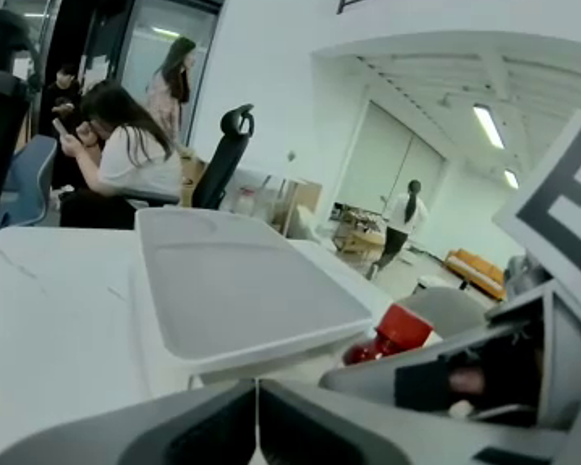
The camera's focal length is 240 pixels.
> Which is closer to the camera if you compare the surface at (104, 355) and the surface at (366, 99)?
The surface at (104, 355)
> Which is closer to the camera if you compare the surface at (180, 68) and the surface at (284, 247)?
The surface at (284, 247)
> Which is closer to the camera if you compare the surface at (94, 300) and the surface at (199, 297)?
The surface at (199, 297)
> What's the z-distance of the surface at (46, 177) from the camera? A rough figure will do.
32 inches
